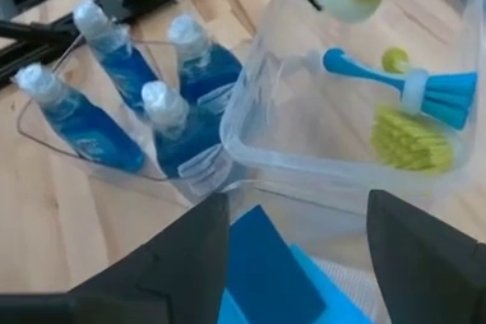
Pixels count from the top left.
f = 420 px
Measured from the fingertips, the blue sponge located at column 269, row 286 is 9.5 inches away.
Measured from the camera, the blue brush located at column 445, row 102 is 10.7 inches away.
